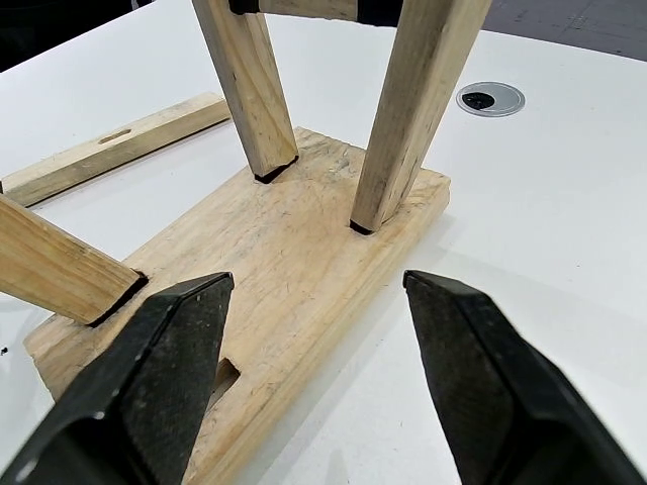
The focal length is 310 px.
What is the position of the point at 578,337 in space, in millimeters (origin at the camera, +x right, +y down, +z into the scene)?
(132, 39, 156)

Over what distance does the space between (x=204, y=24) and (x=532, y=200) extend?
224mm

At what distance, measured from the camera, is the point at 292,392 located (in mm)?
147

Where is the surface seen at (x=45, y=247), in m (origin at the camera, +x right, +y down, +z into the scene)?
(-0.126, -0.007, 0.141)

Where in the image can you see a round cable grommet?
[489, 97]

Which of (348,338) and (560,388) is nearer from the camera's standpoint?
(560,388)

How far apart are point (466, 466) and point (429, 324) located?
0.105ft

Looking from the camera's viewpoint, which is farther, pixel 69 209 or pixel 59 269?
pixel 69 209

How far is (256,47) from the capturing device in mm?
170

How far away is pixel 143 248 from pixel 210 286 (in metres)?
0.145

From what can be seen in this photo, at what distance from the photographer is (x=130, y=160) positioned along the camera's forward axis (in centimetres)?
29.9

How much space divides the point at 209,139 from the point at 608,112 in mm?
345

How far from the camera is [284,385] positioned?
0.139 m

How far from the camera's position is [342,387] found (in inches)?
6.26

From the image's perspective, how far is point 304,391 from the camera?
160 mm

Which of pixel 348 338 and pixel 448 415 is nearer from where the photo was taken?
pixel 448 415

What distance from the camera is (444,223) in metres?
0.207

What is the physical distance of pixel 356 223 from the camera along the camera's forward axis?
0.179 metres
